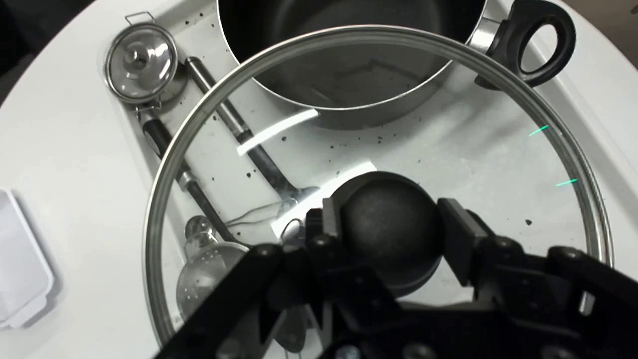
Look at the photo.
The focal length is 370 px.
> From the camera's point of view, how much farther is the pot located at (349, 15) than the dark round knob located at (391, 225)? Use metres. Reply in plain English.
Around 0.288 m deeper.
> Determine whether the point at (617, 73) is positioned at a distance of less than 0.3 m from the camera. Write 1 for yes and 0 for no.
0
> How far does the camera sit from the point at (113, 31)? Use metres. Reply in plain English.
Around 0.504 m.
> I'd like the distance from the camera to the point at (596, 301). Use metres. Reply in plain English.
The camera is 0.107 m from the point at (596, 301).
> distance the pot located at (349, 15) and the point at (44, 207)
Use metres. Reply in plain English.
~0.467 m
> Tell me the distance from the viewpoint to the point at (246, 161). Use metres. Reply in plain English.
Its depth is about 0.446 m.
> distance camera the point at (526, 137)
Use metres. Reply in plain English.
It's roughly 0.391 m from the lens.
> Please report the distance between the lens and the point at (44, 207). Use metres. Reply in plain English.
0.484 m from the camera.
